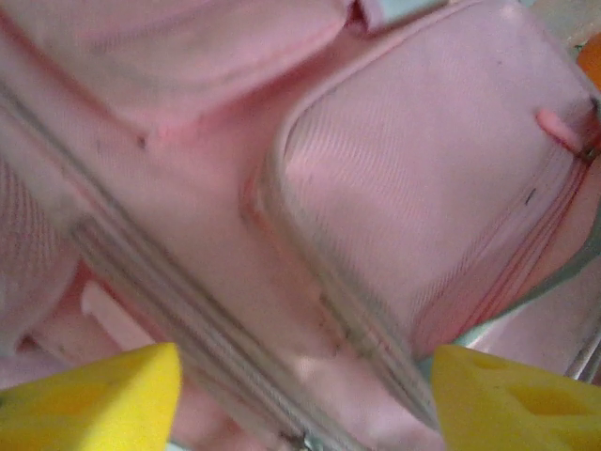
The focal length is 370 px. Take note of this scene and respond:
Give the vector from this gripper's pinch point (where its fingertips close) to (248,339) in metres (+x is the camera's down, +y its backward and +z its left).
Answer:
(0.000, -0.021, 0.017)

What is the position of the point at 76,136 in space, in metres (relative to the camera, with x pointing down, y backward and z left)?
(-0.027, -0.110, 0.067)

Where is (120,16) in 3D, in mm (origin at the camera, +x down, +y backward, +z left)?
(-70, -122, 59)

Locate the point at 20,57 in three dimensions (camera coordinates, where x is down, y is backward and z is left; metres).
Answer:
(-0.051, -0.111, 0.084)

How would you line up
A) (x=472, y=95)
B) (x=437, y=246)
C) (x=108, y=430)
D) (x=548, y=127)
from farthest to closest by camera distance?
1. (x=548, y=127)
2. (x=472, y=95)
3. (x=437, y=246)
4. (x=108, y=430)

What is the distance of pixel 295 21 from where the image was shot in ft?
0.48

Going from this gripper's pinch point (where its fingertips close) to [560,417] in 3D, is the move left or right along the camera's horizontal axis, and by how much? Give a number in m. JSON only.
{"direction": "right", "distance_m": 0.042}

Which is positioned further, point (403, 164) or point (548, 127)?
point (548, 127)

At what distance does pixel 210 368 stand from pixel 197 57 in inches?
3.90

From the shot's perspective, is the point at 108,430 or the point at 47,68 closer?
the point at 108,430

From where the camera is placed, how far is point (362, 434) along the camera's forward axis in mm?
125

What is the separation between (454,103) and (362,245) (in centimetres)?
9.3

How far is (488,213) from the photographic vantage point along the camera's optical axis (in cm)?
16.0

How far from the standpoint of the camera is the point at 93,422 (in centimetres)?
5.7

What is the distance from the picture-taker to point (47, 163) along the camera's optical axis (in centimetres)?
10.4

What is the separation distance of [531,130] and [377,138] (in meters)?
0.11

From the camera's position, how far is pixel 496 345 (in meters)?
0.14

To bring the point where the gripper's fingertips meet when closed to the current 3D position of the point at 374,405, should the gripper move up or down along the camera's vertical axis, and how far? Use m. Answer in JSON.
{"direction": "down", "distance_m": 0.028}

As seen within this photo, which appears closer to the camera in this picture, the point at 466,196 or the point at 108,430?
the point at 108,430

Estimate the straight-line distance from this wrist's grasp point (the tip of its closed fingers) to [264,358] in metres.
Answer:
0.03

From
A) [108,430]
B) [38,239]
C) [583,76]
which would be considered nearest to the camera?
[108,430]

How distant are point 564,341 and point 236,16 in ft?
0.60

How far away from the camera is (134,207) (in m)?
0.11

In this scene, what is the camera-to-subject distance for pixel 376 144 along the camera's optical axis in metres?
0.14

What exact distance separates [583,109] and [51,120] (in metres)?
0.28

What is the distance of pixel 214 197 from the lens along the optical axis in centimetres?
12.0

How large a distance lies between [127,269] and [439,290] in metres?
0.10
